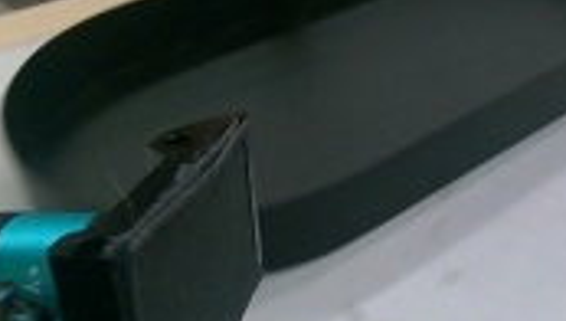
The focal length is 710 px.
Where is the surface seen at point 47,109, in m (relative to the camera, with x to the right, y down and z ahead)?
(-0.089, -0.020, 0.306)

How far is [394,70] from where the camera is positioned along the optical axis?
33.0cm

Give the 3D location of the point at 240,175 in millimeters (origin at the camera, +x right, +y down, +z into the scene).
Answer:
(-5, 2, 101)

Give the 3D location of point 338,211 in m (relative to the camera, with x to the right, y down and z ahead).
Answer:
(0.019, 0.017, 0.237)

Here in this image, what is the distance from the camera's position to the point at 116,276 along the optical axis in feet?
0.242

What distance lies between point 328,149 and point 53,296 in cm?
20.9

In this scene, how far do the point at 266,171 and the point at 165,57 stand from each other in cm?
9.3

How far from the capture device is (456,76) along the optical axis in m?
0.322

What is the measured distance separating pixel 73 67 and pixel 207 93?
5.3 cm

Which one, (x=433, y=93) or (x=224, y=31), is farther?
(x=224, y=31)

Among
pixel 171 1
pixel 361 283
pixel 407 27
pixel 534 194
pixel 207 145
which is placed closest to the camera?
pixel 207 145

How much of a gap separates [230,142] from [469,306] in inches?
5.73

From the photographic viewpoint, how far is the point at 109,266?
7.4 centimetres

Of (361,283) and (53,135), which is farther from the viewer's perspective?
(53,135)

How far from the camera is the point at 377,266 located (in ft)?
0.783

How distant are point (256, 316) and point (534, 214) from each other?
105 mm

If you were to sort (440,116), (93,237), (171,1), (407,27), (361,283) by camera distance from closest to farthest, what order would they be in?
(93,237), (361,283), (440,116), (171,1), (407,27)

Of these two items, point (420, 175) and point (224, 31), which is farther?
point (224, 31)

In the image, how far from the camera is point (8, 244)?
88 millimetres

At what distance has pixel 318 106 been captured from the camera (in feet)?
1.019

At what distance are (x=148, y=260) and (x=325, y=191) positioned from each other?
15.3cm

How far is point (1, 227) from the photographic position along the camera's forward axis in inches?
3.59

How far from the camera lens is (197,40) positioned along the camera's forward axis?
1.144 ft
